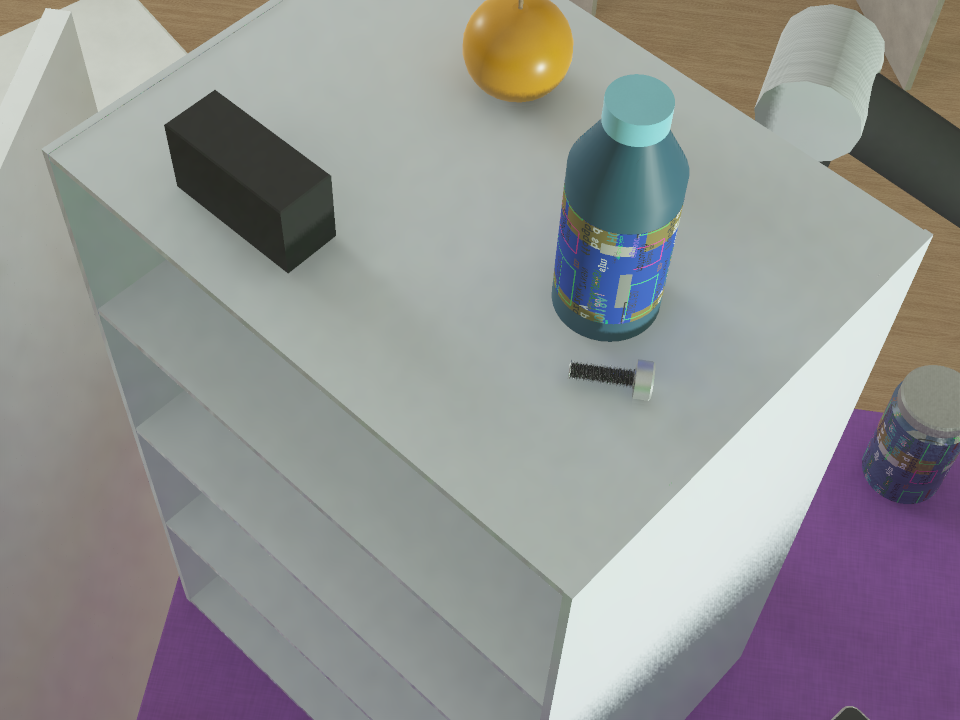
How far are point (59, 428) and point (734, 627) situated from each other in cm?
57.5

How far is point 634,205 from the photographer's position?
2.060ft

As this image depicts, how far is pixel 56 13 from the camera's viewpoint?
1102 millimetres

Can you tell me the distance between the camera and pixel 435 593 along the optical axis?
2.568 ft

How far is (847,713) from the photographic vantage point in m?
1.18

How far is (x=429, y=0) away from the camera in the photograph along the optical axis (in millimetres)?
843

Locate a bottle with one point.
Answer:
[620,213]

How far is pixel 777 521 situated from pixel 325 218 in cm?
38.4

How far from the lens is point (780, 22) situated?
298.7 centimetres

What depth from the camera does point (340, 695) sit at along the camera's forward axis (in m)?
1.18

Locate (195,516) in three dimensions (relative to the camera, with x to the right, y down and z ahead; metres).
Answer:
(-0.220, 0.121, 1.116)

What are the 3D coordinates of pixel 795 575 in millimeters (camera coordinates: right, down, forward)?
(276, 188, 1262)

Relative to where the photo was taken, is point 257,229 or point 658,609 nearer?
point 257,229

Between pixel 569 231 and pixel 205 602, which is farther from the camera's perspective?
pixel 205 602

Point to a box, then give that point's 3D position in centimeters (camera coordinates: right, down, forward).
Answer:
(252,180), at (-11.0, -8.7, 69.9)

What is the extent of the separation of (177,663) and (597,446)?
0.64 m

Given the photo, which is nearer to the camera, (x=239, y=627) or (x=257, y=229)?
(x=257, y=229)

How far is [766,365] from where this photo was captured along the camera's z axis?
70.5 centimetres

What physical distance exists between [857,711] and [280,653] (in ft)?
1.57
